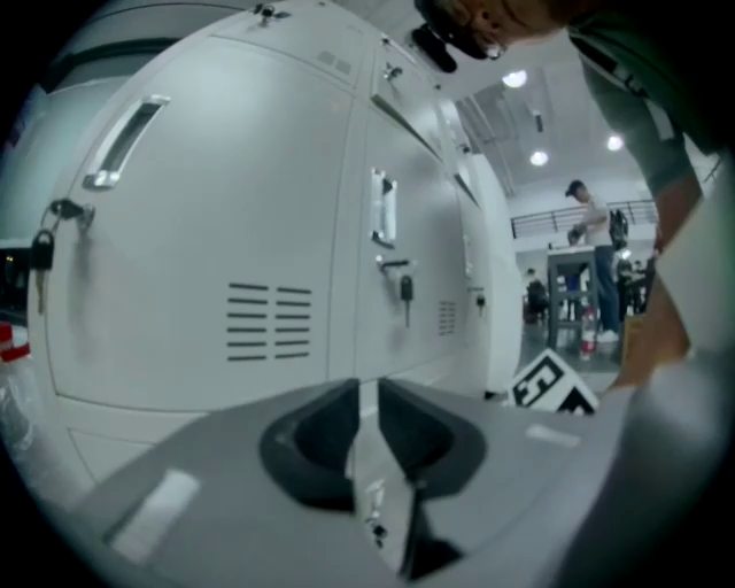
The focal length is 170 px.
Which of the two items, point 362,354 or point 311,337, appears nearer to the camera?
point 311,337

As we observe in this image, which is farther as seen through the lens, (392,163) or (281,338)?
(392,163)

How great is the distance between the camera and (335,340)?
0.163m

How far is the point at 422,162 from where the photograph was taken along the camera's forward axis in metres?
0.302

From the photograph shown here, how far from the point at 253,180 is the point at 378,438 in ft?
1.041

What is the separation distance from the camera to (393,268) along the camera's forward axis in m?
0.215

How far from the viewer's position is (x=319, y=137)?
0.514 ft

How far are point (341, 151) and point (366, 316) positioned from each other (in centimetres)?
20.3

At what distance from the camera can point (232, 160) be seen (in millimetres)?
103

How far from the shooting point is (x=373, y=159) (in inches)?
8.24

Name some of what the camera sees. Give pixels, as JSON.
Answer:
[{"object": "handle", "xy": [123, 140]}]

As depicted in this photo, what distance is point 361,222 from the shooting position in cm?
18.7

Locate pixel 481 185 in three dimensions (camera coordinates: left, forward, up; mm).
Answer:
(-481, 589, 468)

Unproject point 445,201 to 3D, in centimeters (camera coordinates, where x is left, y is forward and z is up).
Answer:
(-17.4, 34.9, 21.4)

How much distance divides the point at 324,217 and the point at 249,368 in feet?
0.489

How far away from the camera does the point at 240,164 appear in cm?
10.8

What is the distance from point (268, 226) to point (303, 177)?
66 mm

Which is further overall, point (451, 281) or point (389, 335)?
point (451, 281)
